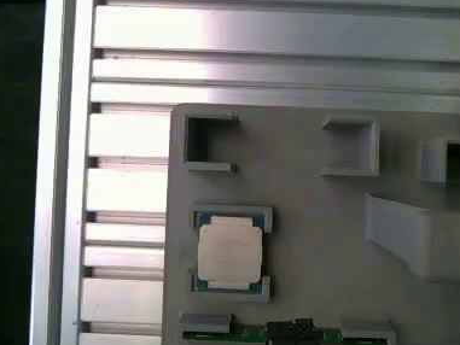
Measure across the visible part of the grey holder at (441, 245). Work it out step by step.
Physical span ≈ 2.8 cm
Edges: (417, 274), (429, 210)
Span in the image = √((429 - 417)² + (274 - 210)²) = 65 px
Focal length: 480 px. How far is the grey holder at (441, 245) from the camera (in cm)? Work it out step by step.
Depth = focal length × physical span / span in the image = 480 × 2.8 / 65 = 20.7 cm
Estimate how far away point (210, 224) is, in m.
0.33
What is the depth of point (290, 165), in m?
0.34
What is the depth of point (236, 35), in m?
0.35
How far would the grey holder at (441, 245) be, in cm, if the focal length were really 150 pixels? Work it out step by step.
Depth = focal length × physical span / span in the image = 150 × 2.8 / 65 = 6.5 cm
